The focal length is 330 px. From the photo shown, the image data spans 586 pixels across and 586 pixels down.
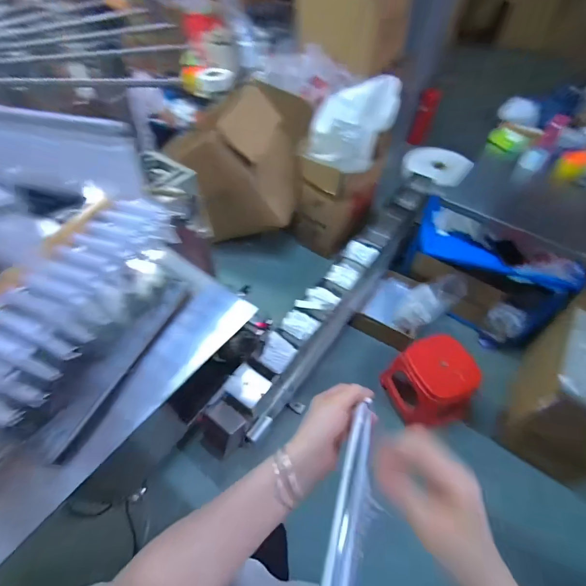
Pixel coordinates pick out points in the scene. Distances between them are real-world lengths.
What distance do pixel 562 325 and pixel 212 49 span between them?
2395mm

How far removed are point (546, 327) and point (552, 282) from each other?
0.186 meters

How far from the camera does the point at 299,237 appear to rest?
182.6cm

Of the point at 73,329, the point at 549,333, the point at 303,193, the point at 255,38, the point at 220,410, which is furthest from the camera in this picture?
the point at 255,38

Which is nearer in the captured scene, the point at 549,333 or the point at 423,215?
the point at 549,333

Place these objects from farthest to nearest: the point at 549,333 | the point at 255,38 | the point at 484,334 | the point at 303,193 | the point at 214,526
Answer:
the point at 255,38
the point at 303,193
the point at 484,334
the point at 549,333
the point at 214,526

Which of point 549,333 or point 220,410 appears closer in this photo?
point 220,410

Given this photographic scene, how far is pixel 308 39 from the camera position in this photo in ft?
7.183

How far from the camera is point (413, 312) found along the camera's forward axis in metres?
1.522

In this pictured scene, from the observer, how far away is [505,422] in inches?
50.21

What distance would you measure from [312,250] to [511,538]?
147.6 centimetres

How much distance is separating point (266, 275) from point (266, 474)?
1.561 metres

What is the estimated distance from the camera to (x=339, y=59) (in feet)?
7.058

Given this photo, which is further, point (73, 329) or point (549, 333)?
point (549, 333)

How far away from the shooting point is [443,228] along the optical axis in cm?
147.3

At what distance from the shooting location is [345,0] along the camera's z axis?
1.971m

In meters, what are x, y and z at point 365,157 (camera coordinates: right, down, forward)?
(0.340, -0.631, 1.547)

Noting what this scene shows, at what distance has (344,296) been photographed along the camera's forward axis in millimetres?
1389

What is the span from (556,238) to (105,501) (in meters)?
2.080

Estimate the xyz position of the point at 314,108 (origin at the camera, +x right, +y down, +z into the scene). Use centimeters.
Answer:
(11.0, -94.5, 169.4)

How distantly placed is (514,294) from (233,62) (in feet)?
7.143

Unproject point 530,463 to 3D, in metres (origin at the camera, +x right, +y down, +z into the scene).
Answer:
(0.857, 0.618, 1.198)

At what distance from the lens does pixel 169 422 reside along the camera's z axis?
1.195 meters
